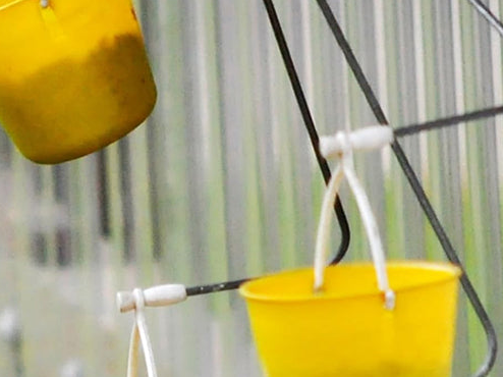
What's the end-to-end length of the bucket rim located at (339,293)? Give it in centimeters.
Roughly 7.6 cm at its longest.
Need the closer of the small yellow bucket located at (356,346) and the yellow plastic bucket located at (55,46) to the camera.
It's the small yellow bucket.
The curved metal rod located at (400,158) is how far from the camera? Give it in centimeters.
85.0 cm, roughly.
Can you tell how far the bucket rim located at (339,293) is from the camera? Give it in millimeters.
Roughly 786 mm.
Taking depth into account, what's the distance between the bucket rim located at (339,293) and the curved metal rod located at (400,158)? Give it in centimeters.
roughly 8.5 cm
